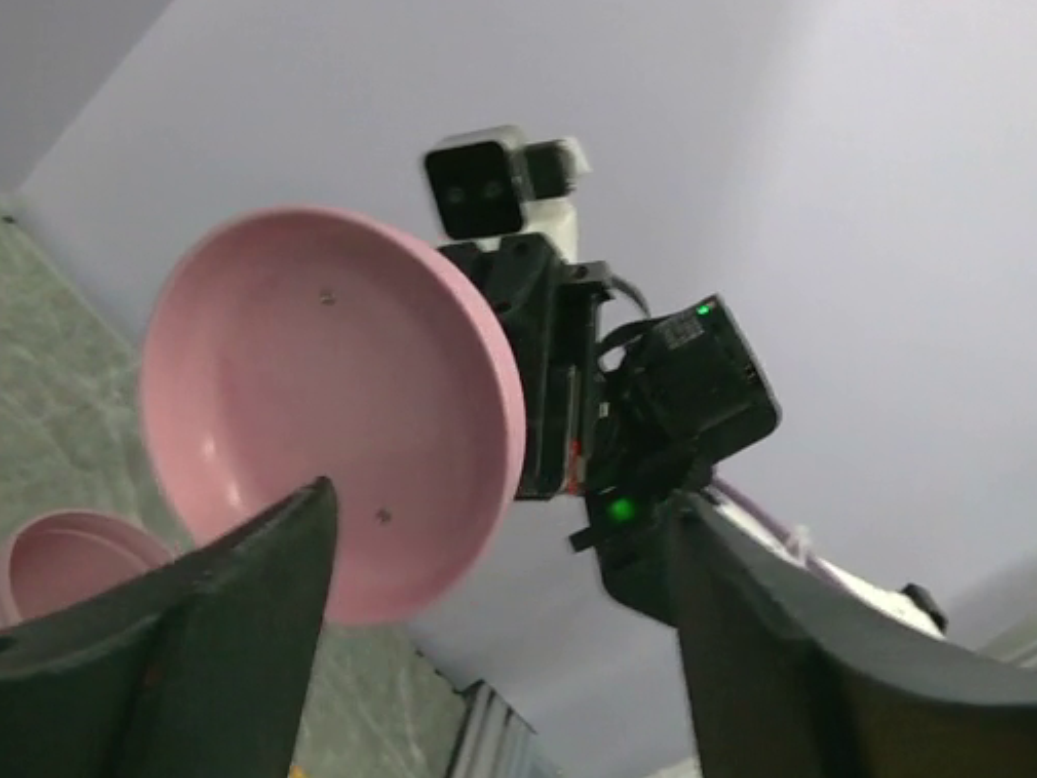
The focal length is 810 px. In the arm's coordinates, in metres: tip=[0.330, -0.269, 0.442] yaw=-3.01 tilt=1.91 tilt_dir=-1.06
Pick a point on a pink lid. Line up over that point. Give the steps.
Pink lid: pixel (319, 343)
Spot straight below the gripper: below the image
Offset right in the image ~ -0.042 m
Offset up in the image ~ 0.081 m
Image right, in the arm's axes = (cos(yaw), sin(yaw)) = (cos(-3.01), sin(-3.01)) = (-0.991, -0.131)
Image up, in the arm's axes = (-sin(yaw), cos(yaw)) = (0.131, -0.991)
Move = offset right * image right + offset up * image up = -0.042 * (-0.991, -0.131) + 0.081 * (0.131, -0.991) = (0.052, -0.075) m
Target = tip + move = (0.330, -0.269) + (0.052, -0.075) = (0.382, -0.344) m
Distance to move = sqrt(0.052**2 + (-0.075)**2) = 0.091 m
Lined up before the move (within 0.02 m)? 0.091 >= 0.02, so no
